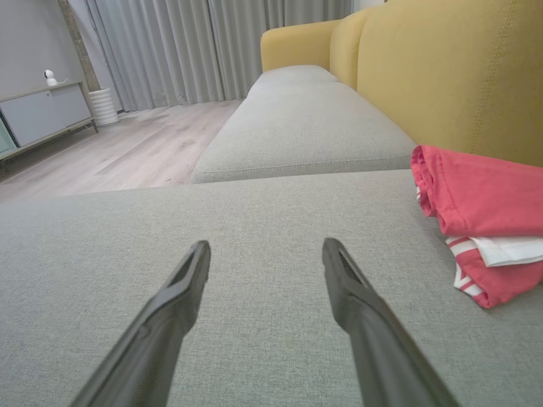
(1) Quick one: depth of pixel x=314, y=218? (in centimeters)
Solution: 33.1 cm
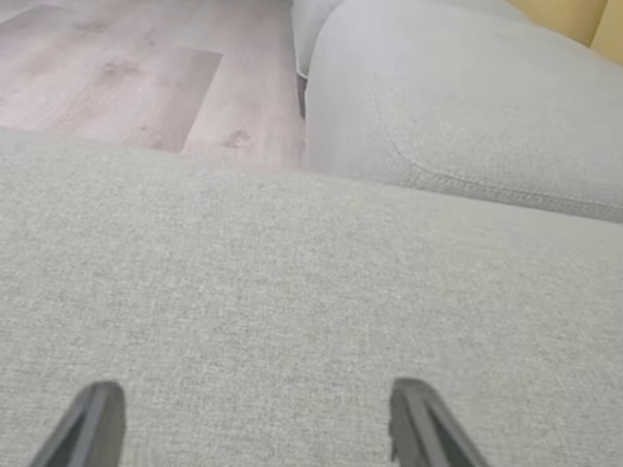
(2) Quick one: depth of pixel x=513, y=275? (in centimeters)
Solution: 37.2 cm
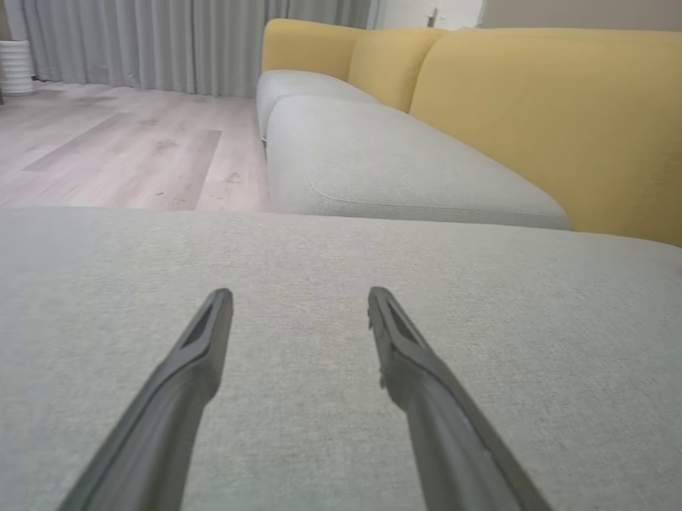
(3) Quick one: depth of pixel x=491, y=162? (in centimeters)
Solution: 89.3 cm
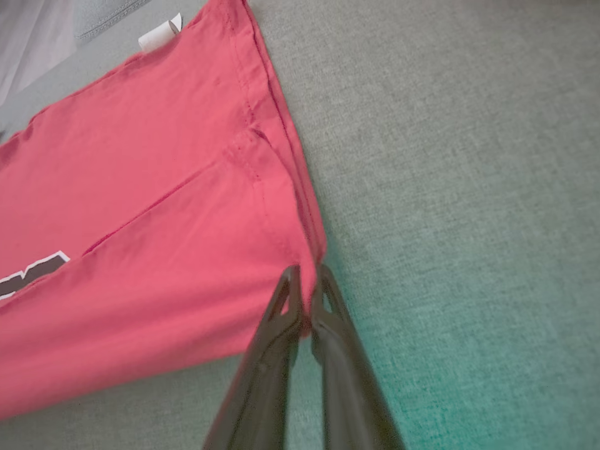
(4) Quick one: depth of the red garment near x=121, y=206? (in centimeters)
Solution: 17.5 cm
